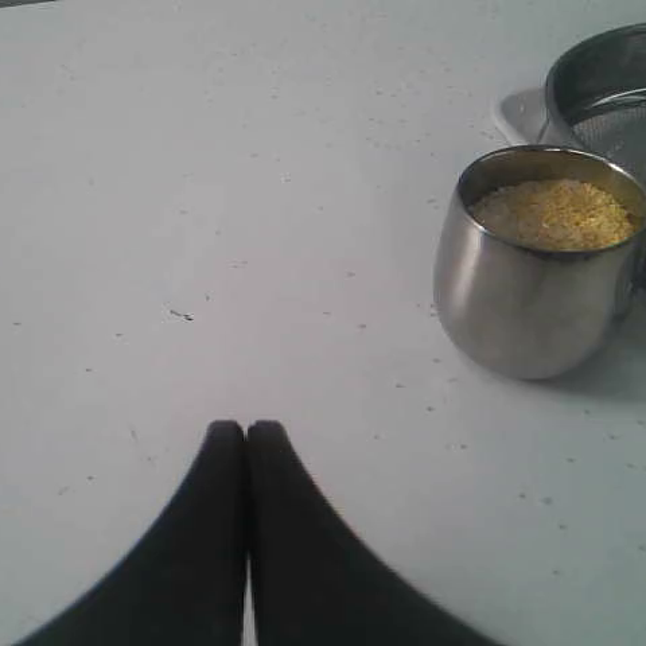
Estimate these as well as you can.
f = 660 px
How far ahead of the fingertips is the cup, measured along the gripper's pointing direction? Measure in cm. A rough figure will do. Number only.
12
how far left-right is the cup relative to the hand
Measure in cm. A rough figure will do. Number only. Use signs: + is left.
-10
